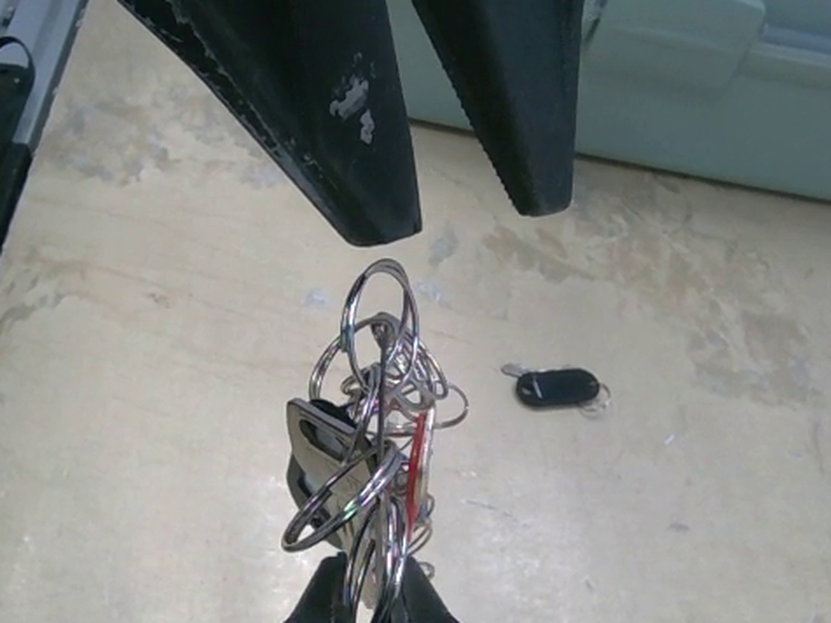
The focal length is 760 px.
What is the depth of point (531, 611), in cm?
35.4
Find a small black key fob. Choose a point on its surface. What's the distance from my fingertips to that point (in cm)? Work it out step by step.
Where the fingertips would meet: at (372, 551), depth ≈ 14.8 cm
Small black key fob: at (554, 388), depth ≈ 42.2 cm
Forward = object depth − fingertip depth = 42.2 − 14.8 = 27.4 cm
Right of the fingertips ≈ 9.7 cm
Down from the fingertips ≈ -4.2 cm
Straight-line distance = √(forward² + right² + down²) = √(27.4² + 9.7² + (-4.2)²) = 29.4 cm
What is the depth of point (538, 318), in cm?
45.6
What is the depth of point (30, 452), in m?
0.365
